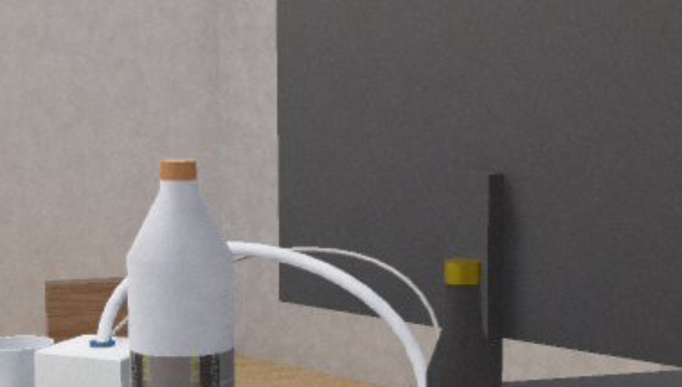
How far from the camera would you say the spot at (299, 202) is in meters?

Around 1.62 m

The spot at (585, 47) is how far from the monitor located at (535, 159) in meters?

Around 0.12 m

How far is the cup located at (13, 378) from the bottle located at (182, 366) in meters?

Around 0.39 m

Relative to the bottle located at (182, 366), how far back does the cup located at (13, 378) sit in meters?

Around 0.32 m

Given 0.6 m, is the spot at (585, 47) nearer the camera than that? True or false?

False

Please give distance of the spot at (405, 306) from the spot at (632, 83). (in meters)

Around 0.36 m

